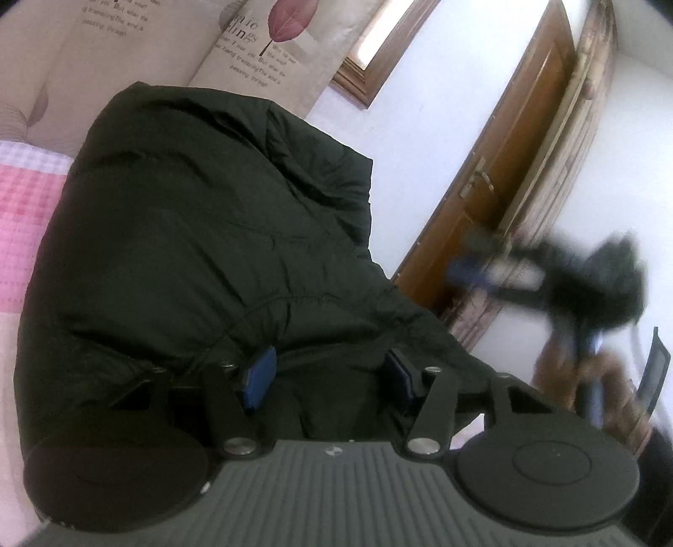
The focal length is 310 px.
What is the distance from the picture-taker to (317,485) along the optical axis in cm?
5.0

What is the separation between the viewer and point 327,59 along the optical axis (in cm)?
50.9

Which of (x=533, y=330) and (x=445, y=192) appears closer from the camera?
(x=445, y=192)

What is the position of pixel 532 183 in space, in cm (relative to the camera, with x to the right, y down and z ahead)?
(86.8, -42.9, 113.8)

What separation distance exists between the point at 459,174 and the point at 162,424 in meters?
1.11

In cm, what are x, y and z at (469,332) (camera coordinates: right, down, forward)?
(64.2, 24.0, 139.0)

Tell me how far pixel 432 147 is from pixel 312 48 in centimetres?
50.1

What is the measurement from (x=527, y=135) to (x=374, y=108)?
0.91m

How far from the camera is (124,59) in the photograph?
314mm

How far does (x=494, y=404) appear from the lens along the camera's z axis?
0.07m

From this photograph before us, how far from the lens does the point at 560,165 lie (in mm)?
1095

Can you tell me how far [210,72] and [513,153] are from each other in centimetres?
120.4

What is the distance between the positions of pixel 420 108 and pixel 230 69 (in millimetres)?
529

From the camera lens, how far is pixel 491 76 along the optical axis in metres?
0.79

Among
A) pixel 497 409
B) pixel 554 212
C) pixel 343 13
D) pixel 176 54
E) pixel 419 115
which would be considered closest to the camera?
pixel 497 409

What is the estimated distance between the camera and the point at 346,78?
1.885ft

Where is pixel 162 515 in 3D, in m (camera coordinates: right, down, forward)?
(-0.029, 0.040, 0.037)

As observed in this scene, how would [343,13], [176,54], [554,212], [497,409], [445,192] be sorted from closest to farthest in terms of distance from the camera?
[497,409] < [176,54] < [343,13] < [445,192] < [554,212]

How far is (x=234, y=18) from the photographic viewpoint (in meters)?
0.36

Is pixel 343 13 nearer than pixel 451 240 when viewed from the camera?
Yes

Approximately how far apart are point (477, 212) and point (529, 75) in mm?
652

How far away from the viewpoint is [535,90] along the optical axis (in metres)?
0.96

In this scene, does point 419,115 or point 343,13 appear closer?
point 343,13
